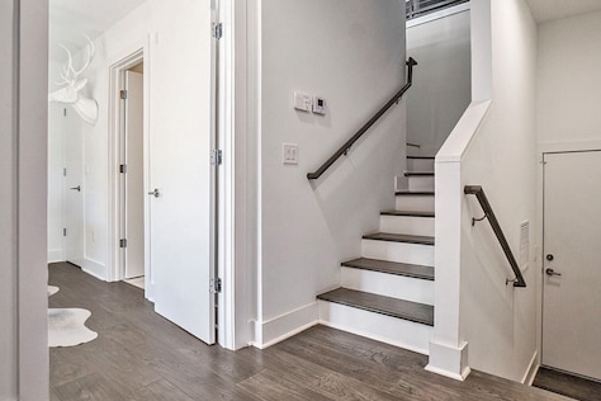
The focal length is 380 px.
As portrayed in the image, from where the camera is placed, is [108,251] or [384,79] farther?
[108,251]

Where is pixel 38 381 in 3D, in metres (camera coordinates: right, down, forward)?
(-1.00, 0.69, 1.62)

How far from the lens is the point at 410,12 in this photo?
462 centimetres

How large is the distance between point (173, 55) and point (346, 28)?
132cm

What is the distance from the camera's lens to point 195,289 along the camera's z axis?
2584mm

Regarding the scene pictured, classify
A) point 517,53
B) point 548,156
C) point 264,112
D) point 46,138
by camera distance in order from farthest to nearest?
point 548,156 > point 517,53 > point 264,112 > point 46,138

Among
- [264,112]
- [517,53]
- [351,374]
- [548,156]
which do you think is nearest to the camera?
[351,374]

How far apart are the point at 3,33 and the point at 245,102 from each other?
1.11 meters

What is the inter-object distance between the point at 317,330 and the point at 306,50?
1.89m

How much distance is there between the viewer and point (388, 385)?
1.87 m

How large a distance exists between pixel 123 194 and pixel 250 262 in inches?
92.6

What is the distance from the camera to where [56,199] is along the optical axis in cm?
535

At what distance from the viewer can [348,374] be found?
1985 millimetres

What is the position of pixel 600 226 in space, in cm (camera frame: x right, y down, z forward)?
(282, 25, 335)

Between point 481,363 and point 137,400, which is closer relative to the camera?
point 137,400

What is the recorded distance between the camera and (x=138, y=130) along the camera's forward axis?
4230 mm

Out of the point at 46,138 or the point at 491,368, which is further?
the point at 491,368

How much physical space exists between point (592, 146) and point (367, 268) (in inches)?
101

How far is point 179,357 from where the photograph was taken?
2302mm

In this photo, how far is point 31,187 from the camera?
1.57 m

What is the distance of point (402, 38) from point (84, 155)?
12.2ft

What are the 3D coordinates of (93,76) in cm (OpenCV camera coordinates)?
(-225, -137, 443)

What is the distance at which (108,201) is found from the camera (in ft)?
13.6
